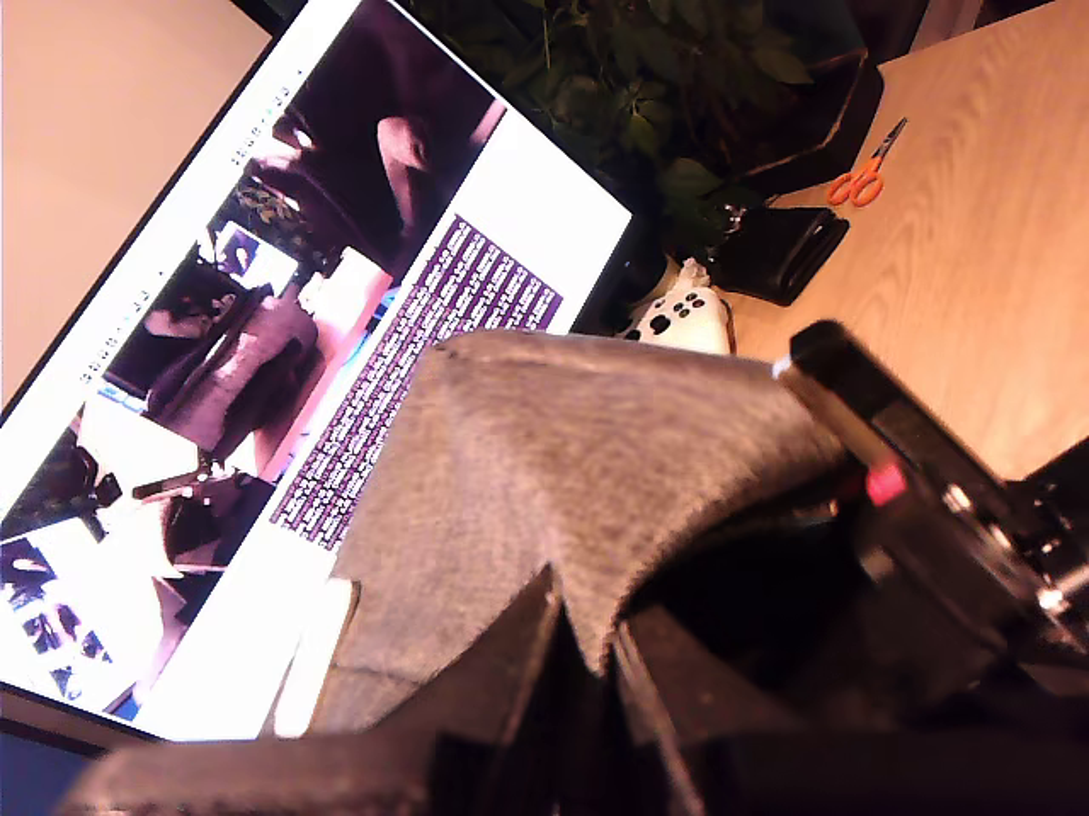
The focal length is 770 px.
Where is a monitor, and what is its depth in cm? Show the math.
Position in the image: (364, 213)
Opposite edges: (28, 699), (493, 92)
Size in pixels = √((493 − 28)² + (699 − 92)²) = 765 px
Physical size ≈ 53.0 cm
Distance from the camera = focal length × physical size ÷ size in pixels = 770 × 53.0 ÷ 765 = 53.3 cm
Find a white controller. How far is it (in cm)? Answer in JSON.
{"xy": [689, 318], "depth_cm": 67.8}
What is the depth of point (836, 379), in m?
0.17
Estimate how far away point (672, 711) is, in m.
0.08
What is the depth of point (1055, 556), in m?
0.16
